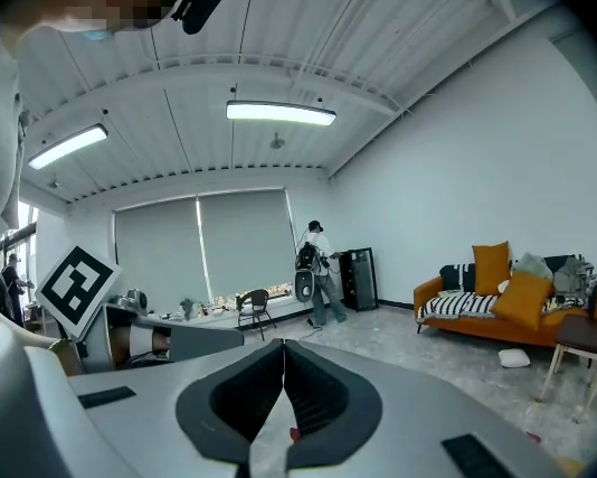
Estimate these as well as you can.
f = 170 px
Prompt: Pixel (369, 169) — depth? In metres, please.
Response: 2.67 m

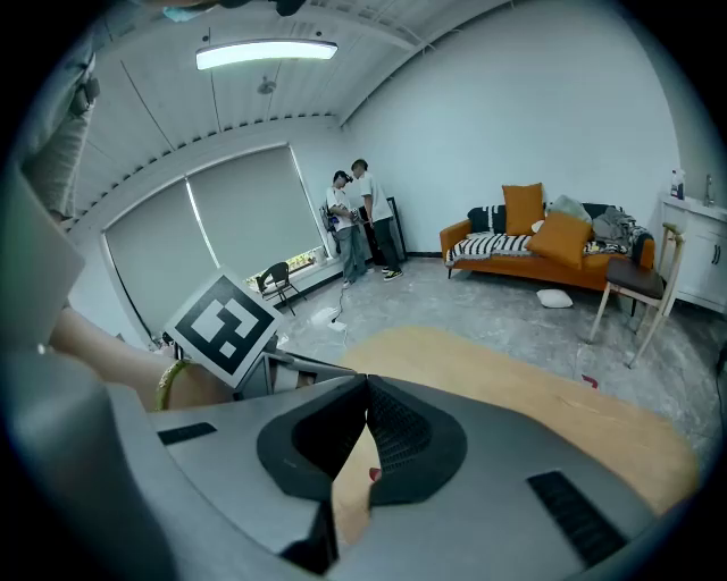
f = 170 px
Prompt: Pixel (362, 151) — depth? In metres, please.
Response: 2.41 m

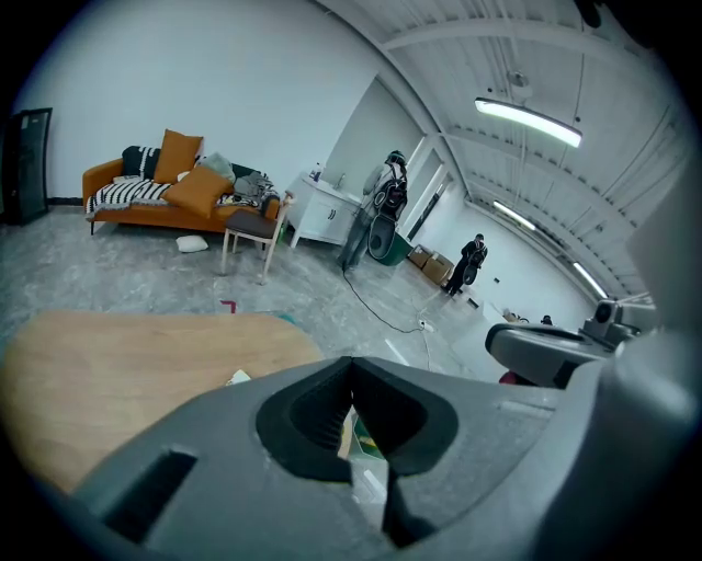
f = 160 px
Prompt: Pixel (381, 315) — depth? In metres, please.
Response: 1.65 m

